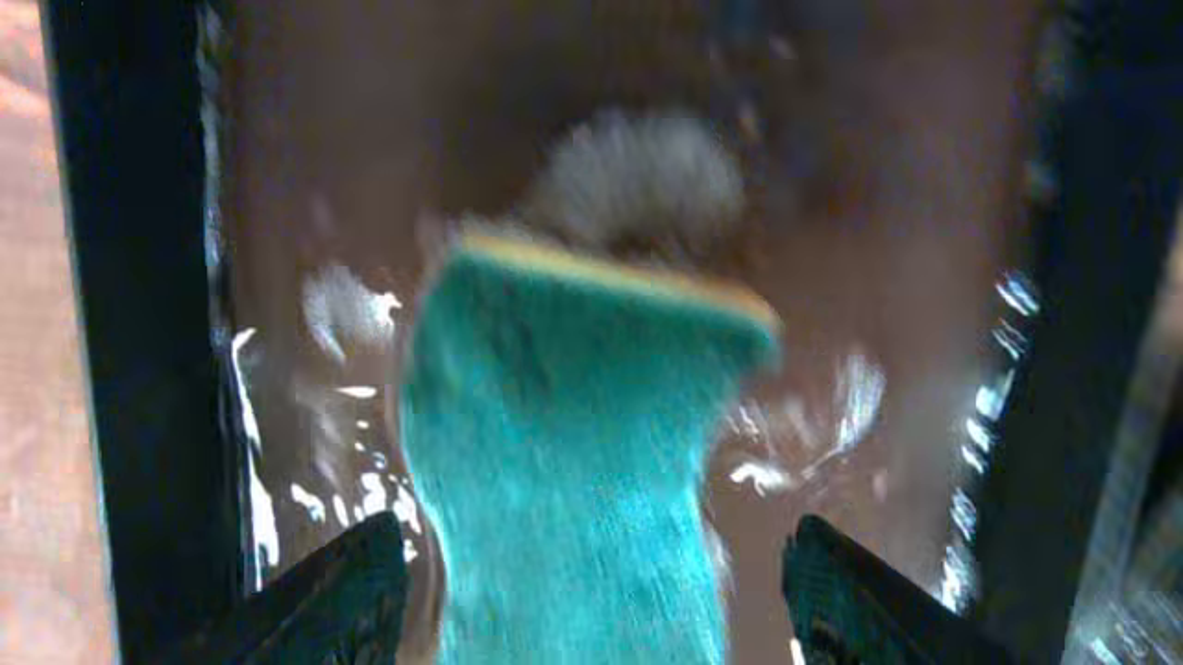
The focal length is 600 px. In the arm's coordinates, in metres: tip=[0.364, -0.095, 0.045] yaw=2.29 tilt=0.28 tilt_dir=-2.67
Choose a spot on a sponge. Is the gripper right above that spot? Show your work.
Sponge: pixel (581, 361)
Going straight down, the gripper lands at: (579, 446)
Error right in the picture ≈ 0.000 m
Error up in the picture ≈ 0.020 m
Picture right, in the arm's axes = (cos(yaw), sin(yaw)) = (cos(2.29), sin(2.29)) = (-0.659, 0.752)
Picture up, in the arm's axes = (-sin(yaw), cos(yaw)) = (-0.752, -0.659)
Move = error right · picture right + error up · picture up = 0.000 · (-0.659, 0.752) + 0.020 · (-0.752, -0.659) = (-0.015, -0.013) m
New position = tip + move = (0.364, -0.095) + (-0.015, -0.013) = (0.349, -0.108) m
Distance to move = √((-0.015)² + (-0.013)²) = 0.01985 m
Lined up (within 0.02 m)? 0.01985 < 0.02, so yes
